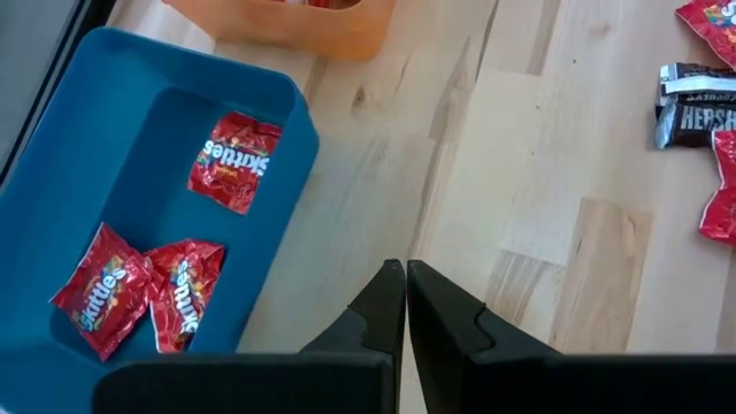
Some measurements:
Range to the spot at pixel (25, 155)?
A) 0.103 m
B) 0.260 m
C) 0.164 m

B

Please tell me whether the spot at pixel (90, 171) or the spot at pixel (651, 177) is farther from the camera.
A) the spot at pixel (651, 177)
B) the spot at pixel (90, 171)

B

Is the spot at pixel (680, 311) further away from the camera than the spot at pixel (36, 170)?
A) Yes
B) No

B

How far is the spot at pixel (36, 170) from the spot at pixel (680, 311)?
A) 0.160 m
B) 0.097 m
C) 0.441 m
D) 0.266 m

C

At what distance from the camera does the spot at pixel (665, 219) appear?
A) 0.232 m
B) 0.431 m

A

